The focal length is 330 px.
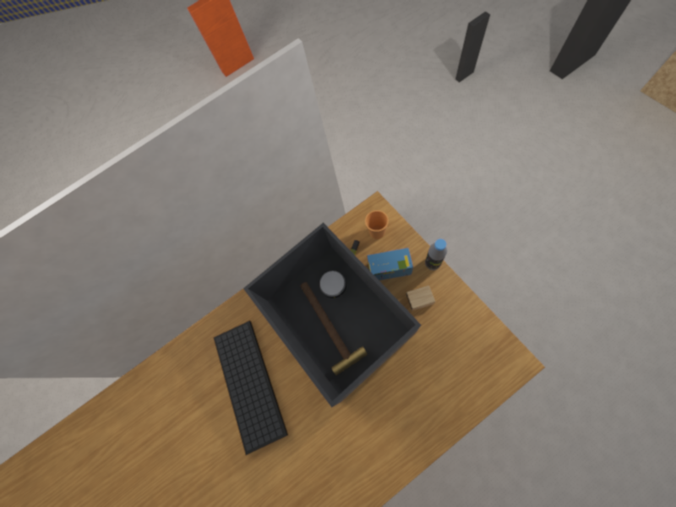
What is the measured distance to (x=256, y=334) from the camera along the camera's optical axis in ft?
3.465

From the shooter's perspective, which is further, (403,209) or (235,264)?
(403,209)

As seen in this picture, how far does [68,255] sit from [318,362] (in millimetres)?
847

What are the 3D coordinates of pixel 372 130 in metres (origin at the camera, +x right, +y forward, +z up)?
(0.231, 2.210, 0.828)

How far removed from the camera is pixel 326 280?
1047 millimetres

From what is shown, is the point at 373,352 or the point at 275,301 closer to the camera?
the point at 373,352

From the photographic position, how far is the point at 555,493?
1.413 m

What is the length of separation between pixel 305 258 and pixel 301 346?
0.270 m

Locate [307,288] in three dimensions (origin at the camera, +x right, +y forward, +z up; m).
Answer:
(-0.099, 1.056, -0.113)

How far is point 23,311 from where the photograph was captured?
1.076m

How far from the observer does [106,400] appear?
104.9 cm

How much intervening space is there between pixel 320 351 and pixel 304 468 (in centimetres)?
31.1

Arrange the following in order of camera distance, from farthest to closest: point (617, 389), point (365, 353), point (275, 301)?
point (617, 389) > point (275, 301) > point (365, 353)

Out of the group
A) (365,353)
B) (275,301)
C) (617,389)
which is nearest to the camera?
(365,353)

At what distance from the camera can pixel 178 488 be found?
3.059ft

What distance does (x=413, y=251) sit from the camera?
1.079 m

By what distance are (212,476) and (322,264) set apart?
0.689 meters

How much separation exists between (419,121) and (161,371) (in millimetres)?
2022

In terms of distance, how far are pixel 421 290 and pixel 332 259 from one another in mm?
306

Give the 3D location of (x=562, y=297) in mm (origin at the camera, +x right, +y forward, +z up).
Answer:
(1151, 1682, -223)

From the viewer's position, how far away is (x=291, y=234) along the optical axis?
5.765 feet

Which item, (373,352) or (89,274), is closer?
(373,352)

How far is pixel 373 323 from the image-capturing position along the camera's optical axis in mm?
1014
